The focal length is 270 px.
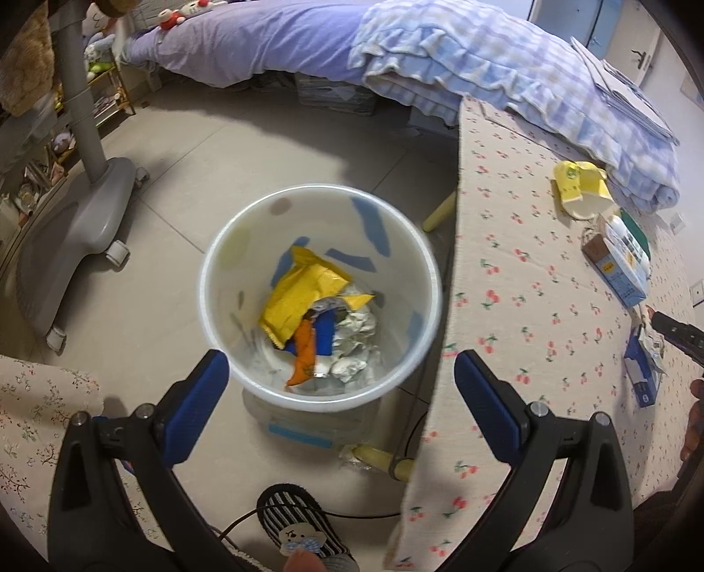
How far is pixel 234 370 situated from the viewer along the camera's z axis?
0.16 meters

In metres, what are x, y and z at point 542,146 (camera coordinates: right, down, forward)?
(0.322, -0.209, 0.307)

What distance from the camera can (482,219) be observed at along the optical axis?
0.736ft

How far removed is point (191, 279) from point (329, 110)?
0.71m

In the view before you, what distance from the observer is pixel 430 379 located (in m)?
0.46

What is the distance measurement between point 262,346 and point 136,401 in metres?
0.37

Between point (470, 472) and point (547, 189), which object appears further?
point (547, 189)

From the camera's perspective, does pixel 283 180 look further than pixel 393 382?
Yes

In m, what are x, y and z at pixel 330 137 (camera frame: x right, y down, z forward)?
(-0.033, -0.419, 0.737)

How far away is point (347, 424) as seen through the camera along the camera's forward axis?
310 millimetres

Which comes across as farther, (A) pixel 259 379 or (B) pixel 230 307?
(B) pixel 230 307

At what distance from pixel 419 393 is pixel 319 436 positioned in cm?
22.5

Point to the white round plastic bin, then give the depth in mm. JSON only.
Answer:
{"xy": [318, 295], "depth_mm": 292}

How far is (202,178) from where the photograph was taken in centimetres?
65.2

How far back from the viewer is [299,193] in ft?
0.76

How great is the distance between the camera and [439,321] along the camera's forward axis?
0.634ft

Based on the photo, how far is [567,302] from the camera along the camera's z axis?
192 millimetres

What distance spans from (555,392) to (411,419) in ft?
1.05
